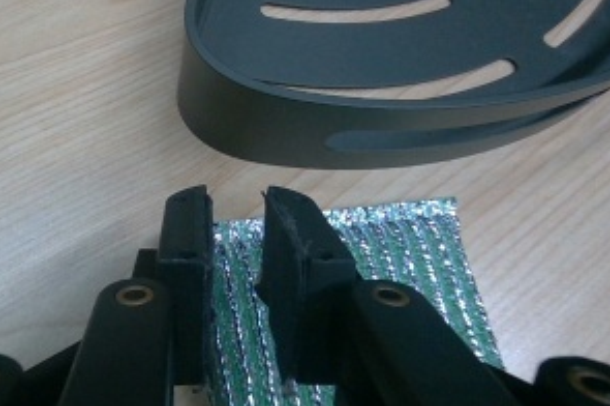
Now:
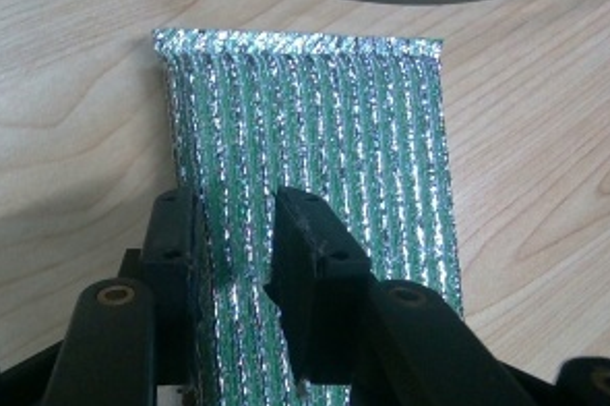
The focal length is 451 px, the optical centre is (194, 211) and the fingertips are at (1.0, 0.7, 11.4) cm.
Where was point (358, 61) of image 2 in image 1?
[370, 230]
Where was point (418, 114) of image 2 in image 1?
[443, 276]
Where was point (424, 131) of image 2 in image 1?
[454, 291]
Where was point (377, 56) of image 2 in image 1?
[389, 223]
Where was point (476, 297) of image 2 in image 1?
out of view
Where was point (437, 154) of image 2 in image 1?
[473, 314]
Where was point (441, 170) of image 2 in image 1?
[482, 332]
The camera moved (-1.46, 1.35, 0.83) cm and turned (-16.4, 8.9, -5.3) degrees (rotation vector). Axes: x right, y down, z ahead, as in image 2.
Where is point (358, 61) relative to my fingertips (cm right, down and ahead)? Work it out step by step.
Same point in image 1: (370, 230)
Lens distortion: small
Without the rotation = (370, 230) rotated by (16.4, -8.9, 5.3) degrees = (300, 114)
Parallax in x = 300 - 358 = -58 px
Pixels from centre = 300 - 194 = 106 px
Depth = (focal length * move right - pixels from centre * move ahead) / parallax = (451 * (-1.46) - 106 * 0.83) / (-58) = (-658.46 - 87.98) / (-58) = -746.44 / (-58) = 12.9 cm
Right of the camera = (x - centre x) * depth / focal length = (358 - 194) * 12.9 / 451 = 4.7 cm
Down from the camera = (y - centre y) * depth / focal length = (61 - 211) * 12.9 / 451 = -4.3 cm
Offset = (right, down, depth) - fingertips = (4.7, -4.3, 12.9) - (1.0, 0.7, 11.4) = (3.7, -5.0, 1.5) cm
Would closing now pinch that exact spot? no
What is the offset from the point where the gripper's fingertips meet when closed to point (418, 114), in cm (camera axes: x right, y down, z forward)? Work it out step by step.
Same point in image 1: (443, 276)
Lens distortion: small
Without the rotation = (443, 276) rotated by (16.4, -8.9, 5.3) degrees = (356, 164)
Parallax in x = 356 - 418 = -62 px
Pixels from centre = 356 - 194 = 162 px
Depth = (focal length * move right - pixels from centre * move ahead) / parallax = (451 * (-1.46) - 162 * 0.83) / (-62) = (-658.46 - 134.46) / (-62) = -792.92 / (-62) = 12.8 cm
Right of the camera = (x - centre x) * depth / focal length = (418 - 194) * 12.8 / 451 = 6.4 cm
Down from the camera = (y - centre y) * depth / focal length = (114 - 211) * 12.8 / 451 = -2.8 cm
Offset = (right, down, depth) - fingertips = (6.4, -2.8, 12.8) - (1.0, 0.7, 11.4) = (5.4, -3.5, 1.4) cm
Would closing now pinch that exact spot? no
